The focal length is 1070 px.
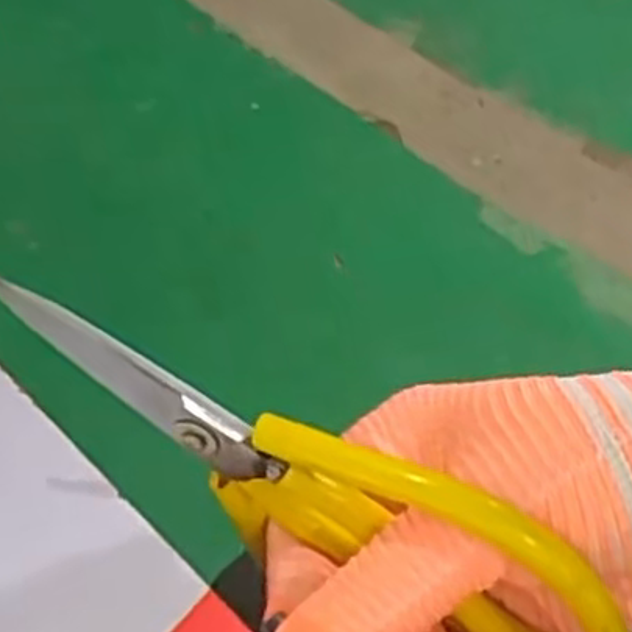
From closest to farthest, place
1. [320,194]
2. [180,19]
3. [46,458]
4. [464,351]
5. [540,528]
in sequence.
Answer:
[540,528]
[46,458]
[464,351]
[320,194]
[180,19]

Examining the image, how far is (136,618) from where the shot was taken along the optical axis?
0.845 feet

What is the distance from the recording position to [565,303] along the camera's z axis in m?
1.15

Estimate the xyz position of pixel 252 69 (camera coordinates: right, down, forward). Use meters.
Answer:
(-0.082, -0.317, 1.373)

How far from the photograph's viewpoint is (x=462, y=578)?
24.1 cm

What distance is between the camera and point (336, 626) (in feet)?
0.79

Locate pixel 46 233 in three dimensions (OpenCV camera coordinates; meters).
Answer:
(-0.305, -0.094, 1.215)

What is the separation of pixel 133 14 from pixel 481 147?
507 millimetres

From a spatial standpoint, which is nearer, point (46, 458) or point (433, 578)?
point (433, 578)

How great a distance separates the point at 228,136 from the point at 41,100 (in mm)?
233

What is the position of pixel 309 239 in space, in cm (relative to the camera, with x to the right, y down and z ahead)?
(-0.7, -8.7, 121.5)

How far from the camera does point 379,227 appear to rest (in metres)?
1.21

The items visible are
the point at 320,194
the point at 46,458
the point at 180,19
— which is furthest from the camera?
the point at 180,19

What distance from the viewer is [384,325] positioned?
1.17 metres

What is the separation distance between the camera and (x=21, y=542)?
0.891 feet

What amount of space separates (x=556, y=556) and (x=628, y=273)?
3.157ft

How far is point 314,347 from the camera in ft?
3.80

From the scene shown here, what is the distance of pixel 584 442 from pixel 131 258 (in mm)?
1006

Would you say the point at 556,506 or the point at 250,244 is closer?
the point at 556,506

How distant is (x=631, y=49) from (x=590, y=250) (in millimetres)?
373

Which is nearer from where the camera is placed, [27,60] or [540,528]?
[540,528]

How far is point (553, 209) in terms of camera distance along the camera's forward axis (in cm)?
122.4

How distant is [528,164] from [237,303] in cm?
38.7
